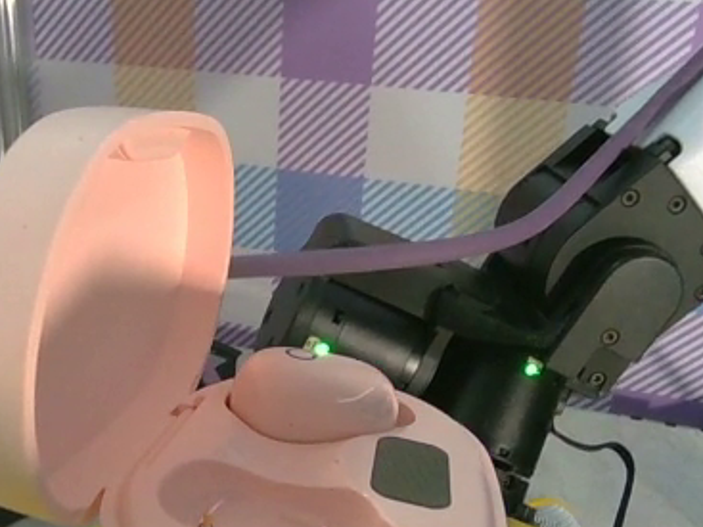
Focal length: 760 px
Q1. Horizontal direction for moving the lid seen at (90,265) to the pink earbud? (left/right)
A1. Right.

Q2. Image-space vertical direction of the lid relative to the pink earbud: up or down?
A2. Up.

